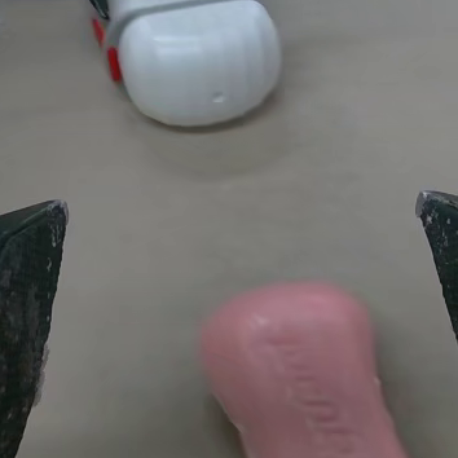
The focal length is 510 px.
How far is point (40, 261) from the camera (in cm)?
8.5
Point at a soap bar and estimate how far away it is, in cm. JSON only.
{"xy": [307, 383], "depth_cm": 12.9}
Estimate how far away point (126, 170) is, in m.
0.210
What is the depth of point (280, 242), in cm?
18.5
